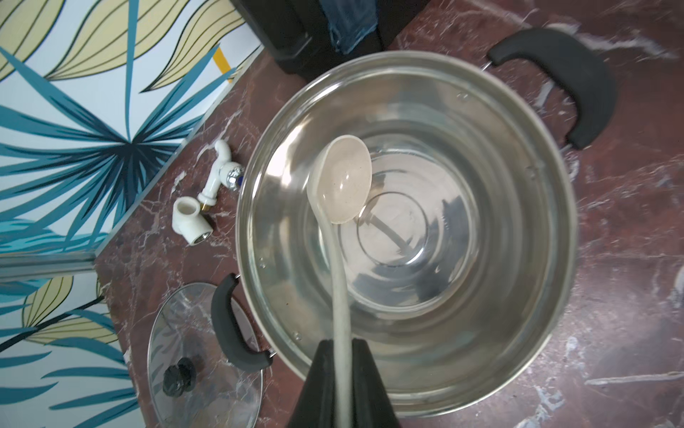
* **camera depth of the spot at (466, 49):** 0.285 m
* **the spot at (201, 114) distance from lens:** 0.448 m
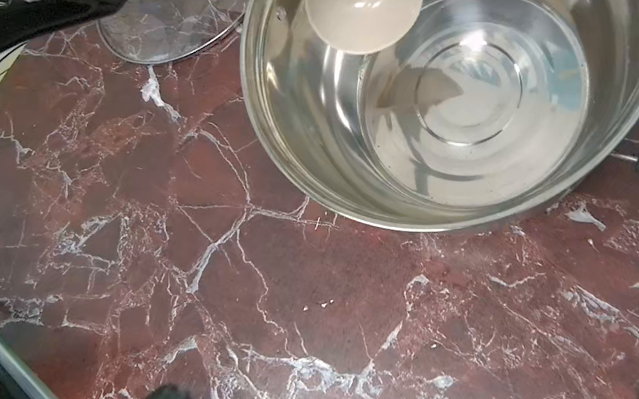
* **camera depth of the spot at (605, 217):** 0.296 m
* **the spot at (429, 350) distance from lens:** 0.334 m
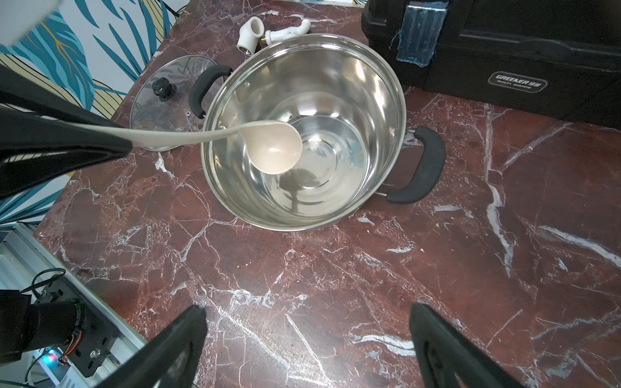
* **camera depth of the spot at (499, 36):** 0.249 m
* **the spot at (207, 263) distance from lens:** 0.370 m
